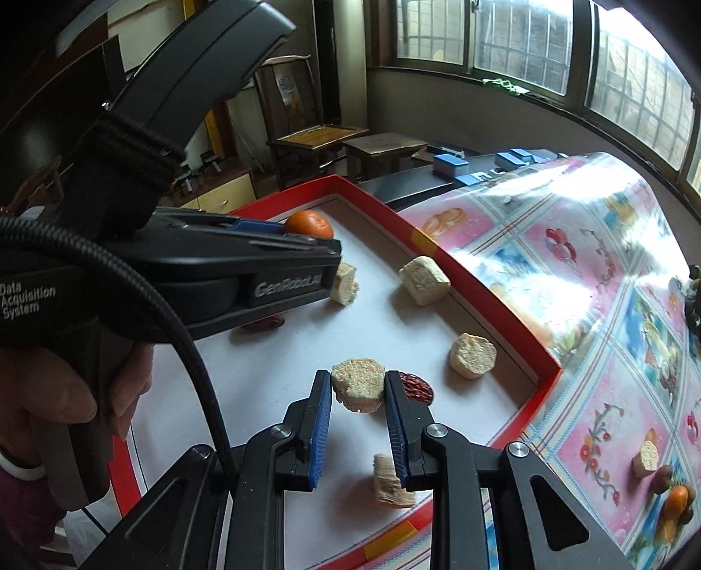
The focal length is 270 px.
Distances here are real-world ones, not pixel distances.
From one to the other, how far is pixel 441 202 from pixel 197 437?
11.26 inches

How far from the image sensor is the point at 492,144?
1.05 m

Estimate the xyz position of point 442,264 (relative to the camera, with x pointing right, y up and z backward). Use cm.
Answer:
(6.4, 3.4, -18.5)

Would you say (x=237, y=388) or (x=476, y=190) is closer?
(x=237, y=388)

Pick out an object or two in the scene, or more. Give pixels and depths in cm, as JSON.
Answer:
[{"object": "beige dried fruit chunk", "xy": [357, 388], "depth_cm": 11.3}]

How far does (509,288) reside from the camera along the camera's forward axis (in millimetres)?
201

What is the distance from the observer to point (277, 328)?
172mm

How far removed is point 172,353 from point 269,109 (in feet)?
5.08

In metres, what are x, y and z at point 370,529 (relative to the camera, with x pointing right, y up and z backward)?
(0.009, -0.110, -0.104)

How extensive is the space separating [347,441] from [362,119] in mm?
1941

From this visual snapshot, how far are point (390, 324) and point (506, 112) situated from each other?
1394 millimetres

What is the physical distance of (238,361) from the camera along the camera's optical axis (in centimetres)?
15.8

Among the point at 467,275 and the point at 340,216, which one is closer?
the point at 467,275

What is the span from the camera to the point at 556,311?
0.609 feet

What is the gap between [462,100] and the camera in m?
1.01

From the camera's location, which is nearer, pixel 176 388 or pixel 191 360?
pixel 191 360

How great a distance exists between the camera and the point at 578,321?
178 mm

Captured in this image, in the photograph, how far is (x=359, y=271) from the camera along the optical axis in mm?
202
